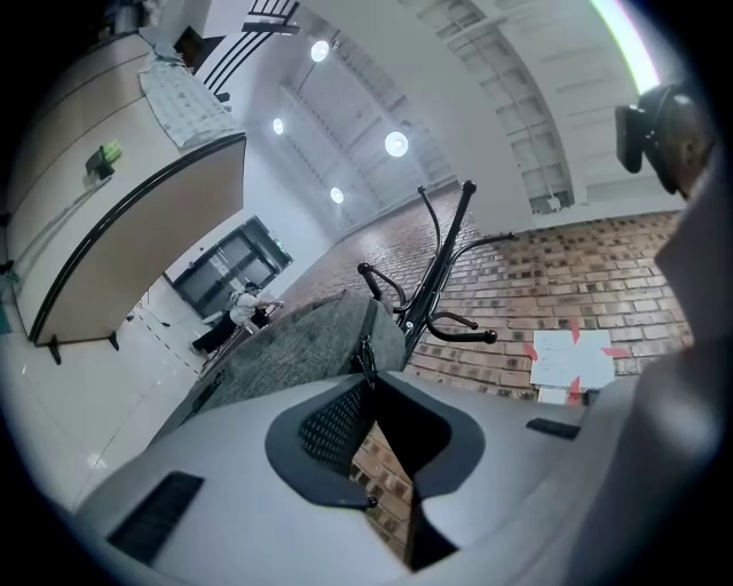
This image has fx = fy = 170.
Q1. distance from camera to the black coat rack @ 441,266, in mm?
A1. 286 mm

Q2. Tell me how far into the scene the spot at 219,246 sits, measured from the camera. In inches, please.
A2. 141.9 in

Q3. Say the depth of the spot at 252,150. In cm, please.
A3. 368.5 cm

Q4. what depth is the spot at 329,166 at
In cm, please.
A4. 449.6 cm

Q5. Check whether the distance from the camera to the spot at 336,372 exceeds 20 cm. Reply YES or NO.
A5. NO

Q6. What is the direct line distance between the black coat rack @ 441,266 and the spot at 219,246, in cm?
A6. 528.5 cm

